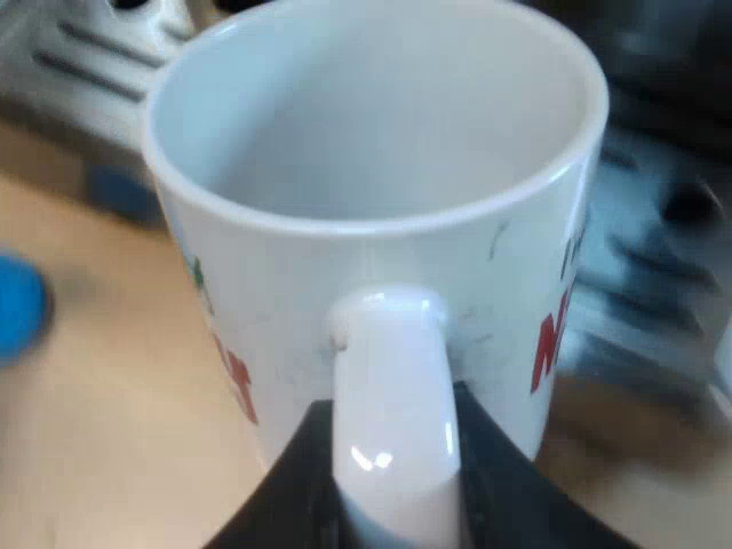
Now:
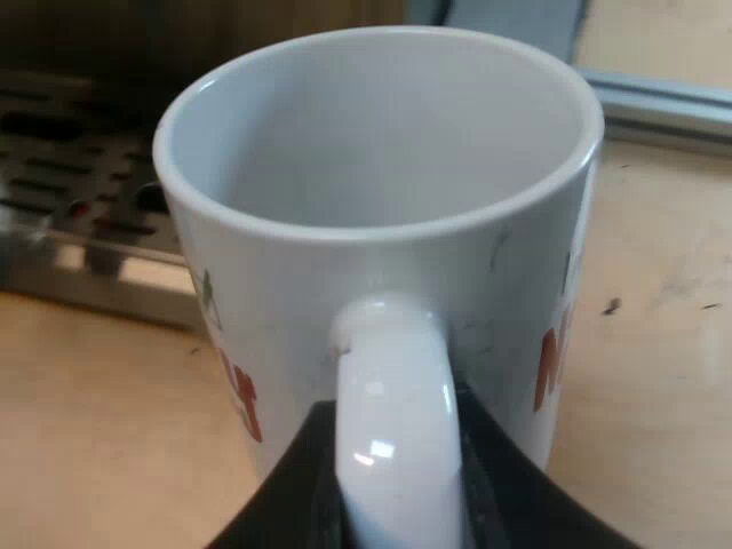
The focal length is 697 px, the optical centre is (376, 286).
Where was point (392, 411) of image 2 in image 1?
moved
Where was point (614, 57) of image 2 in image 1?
out of view
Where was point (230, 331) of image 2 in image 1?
moved
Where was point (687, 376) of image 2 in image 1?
out of view
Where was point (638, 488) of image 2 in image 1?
out of view
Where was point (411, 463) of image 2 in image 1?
moved
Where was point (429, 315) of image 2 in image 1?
moved
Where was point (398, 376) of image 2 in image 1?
moved
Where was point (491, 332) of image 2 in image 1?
moved
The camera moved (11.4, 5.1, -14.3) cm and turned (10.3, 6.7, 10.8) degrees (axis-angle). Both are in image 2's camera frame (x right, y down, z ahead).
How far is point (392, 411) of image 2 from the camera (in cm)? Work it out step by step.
In image 1: it moved, so can't triangulate
Depth by eye ≈ 9.3 cm
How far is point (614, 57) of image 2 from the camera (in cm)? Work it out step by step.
In image 1: out of view, so can't triangulate
Depth by eye ≈ 51.6 cm
